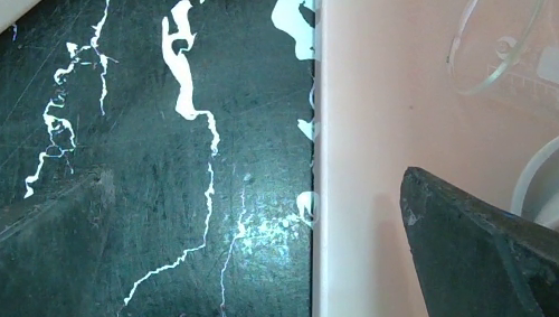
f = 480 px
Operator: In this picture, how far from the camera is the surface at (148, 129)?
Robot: Its depth is about 18.0 cm.
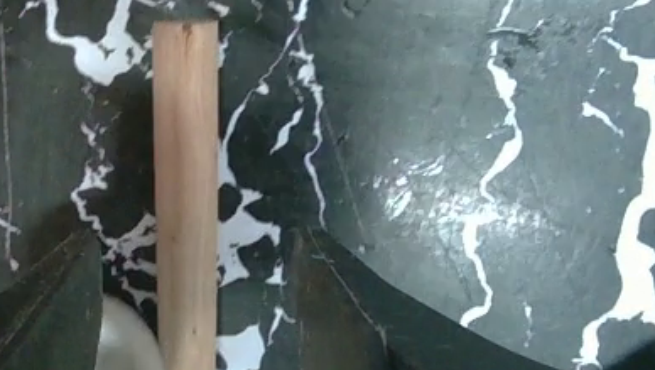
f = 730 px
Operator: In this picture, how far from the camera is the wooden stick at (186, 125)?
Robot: Its depth is about 15.3 cm.
